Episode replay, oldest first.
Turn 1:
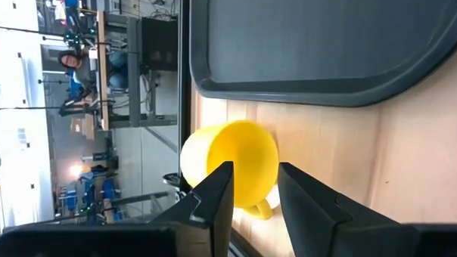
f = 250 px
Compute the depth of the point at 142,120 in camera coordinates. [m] 2.693 m, roughly.
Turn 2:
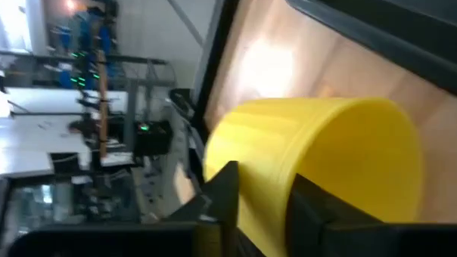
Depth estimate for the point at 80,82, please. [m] I'd say 3.080 m.
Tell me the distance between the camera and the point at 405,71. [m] Depth: 0.121 m.
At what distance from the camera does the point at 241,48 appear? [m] About 0.254 m from the camera.
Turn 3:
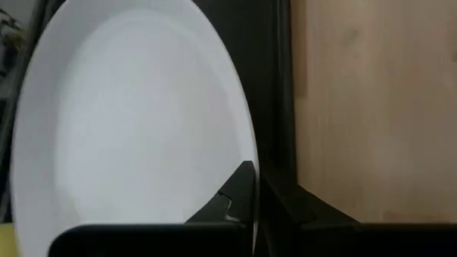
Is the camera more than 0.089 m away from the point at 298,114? yes
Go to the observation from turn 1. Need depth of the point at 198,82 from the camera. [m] The camera is 0.384 m from the point at 198,82.
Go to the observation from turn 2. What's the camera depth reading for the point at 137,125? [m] It's roughly 3.002 m from the lens.
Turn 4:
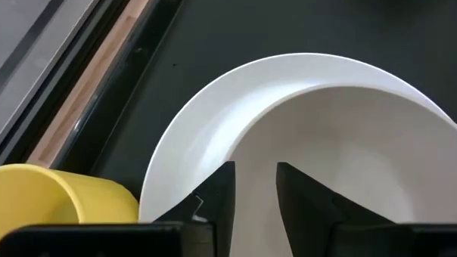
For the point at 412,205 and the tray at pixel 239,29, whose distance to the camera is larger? The tray at pixel 239,29, it's more distant.
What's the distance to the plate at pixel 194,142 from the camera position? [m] Its depth is about 0.190 m.
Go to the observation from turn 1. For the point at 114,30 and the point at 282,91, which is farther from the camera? The point at 114,30, I'd say.
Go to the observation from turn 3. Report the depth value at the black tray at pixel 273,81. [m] The depth is 0.197 m.
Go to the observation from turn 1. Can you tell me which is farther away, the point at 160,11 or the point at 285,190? The point at 160,11, it's more distant.
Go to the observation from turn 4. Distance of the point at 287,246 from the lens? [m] I'd say 0.187 m.
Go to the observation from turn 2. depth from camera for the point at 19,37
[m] About 3.848 m from the camera.
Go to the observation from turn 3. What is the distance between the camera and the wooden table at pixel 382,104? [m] It's roughly 0.160 m from the lens.
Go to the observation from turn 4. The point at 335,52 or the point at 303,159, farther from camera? I'd go with the point at 335,52.
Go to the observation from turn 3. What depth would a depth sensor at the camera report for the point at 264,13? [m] That's 0.219 m.
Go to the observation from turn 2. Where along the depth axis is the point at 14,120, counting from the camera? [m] Somewhere near 3.622 m.
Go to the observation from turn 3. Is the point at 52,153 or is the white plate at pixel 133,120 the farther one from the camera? The point at 52,153 is further away.
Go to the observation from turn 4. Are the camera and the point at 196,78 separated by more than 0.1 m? yes
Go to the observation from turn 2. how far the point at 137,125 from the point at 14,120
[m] approx 2.128 m
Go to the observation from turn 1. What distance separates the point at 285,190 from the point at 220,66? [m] Approximately 0.299 m.
